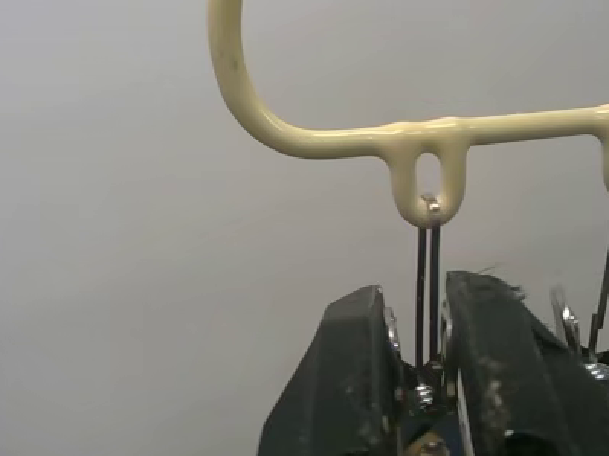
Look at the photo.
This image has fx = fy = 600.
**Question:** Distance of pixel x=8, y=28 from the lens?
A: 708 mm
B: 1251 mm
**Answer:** A

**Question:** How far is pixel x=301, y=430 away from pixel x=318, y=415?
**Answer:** 3 mm

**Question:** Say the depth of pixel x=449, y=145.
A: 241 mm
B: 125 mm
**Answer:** B

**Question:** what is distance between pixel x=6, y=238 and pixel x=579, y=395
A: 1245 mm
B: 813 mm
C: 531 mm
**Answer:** B

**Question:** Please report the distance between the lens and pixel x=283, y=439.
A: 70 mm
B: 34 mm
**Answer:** A

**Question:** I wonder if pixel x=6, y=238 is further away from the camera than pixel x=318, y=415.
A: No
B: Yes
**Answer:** B

